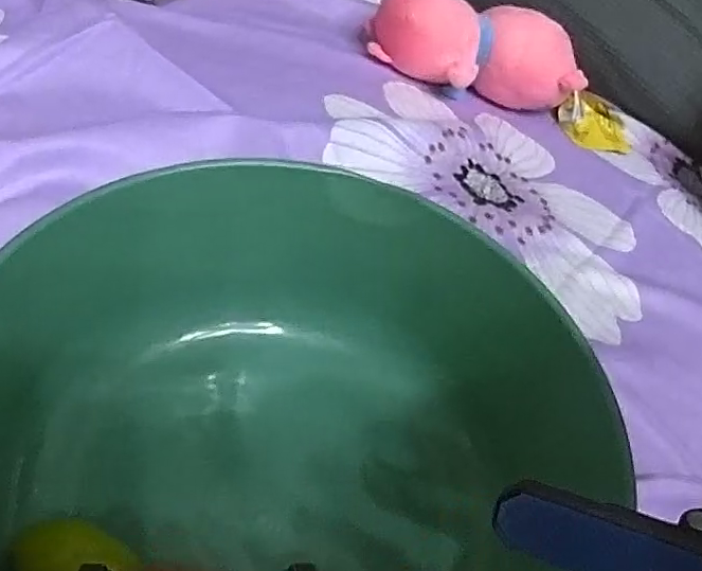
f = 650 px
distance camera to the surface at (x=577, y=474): 19 cm
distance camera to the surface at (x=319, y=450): 24 cm
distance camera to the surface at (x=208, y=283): 24 cm
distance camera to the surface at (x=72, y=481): 20 cm
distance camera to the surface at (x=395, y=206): 23 cm
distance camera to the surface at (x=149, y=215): 22 cm
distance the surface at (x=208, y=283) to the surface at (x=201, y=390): 4 cm
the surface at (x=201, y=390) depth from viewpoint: 24 cm
